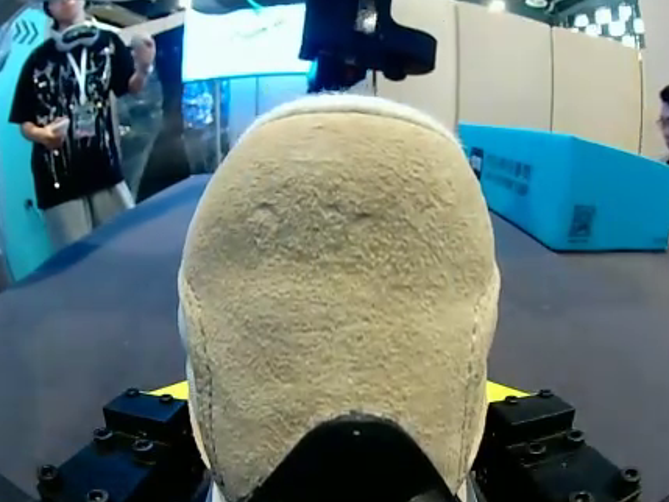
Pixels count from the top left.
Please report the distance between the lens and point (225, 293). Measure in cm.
6 cm
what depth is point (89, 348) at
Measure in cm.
17 cm
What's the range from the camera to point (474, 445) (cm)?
6 cm
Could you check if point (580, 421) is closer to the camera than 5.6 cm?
no
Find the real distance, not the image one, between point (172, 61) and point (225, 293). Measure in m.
2.46 m
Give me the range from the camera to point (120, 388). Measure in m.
0.15 m
